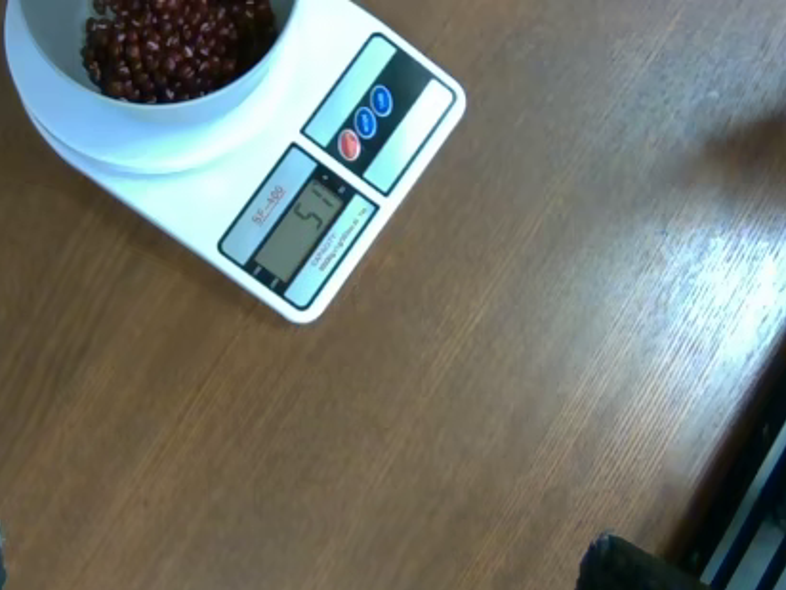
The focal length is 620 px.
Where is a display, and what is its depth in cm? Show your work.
Pixel: (313, 210)
Edge pixels: (269, 272), (329, 190)
Apparent size = √((329 - 269)² + (272 - 190)²) = 102 px
Real size ≈ 5.2 cm
Distance = focal length · real size / apparent size = 620 · 5.2 / 102 = 31.6 cm
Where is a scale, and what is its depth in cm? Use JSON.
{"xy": [271, 180], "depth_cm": 31.3}
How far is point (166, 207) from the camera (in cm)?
30.9
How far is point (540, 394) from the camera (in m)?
0.33
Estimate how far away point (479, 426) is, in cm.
32.6
